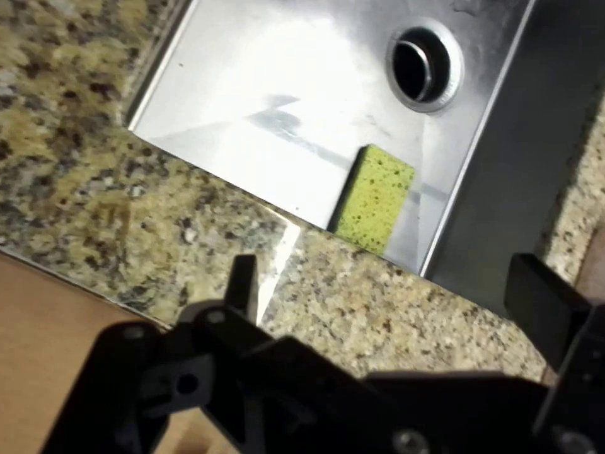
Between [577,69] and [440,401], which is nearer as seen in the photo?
[440,401]

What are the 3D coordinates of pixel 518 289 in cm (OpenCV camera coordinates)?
(7.2, 2.1, 15.4)

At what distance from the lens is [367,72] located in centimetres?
50.6

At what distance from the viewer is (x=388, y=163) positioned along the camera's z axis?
0.52m

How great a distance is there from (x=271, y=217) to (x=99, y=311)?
126 millimetres

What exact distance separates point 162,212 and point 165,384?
19.9 centimetres

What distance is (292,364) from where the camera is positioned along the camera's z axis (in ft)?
0.30

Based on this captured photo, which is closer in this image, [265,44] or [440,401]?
[440,401]

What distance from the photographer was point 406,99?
21.02 inches

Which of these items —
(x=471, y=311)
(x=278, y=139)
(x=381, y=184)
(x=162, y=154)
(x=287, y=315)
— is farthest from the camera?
(x=381, y=184)

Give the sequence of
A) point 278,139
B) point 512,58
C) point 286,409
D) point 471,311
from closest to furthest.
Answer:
point 286,409
point 471,311
point 278,139
point 512,58

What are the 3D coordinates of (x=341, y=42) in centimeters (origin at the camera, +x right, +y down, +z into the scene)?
(4.1, -19.3, 48.5)

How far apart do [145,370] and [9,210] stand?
216 millimetres

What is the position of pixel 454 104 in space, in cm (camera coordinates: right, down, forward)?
(18.4, -14.8, 56.1)

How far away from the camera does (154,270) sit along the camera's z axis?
0.966ft

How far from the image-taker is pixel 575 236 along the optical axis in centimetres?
44.9

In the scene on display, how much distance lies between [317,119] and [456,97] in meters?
0.19

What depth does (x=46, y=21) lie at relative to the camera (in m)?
0.26

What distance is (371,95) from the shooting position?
1.677 ft

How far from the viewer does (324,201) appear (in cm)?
49.6

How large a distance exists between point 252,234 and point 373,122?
0.26 meters

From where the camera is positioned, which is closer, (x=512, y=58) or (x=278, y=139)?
(x=278, y=139)

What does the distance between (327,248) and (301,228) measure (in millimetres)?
27
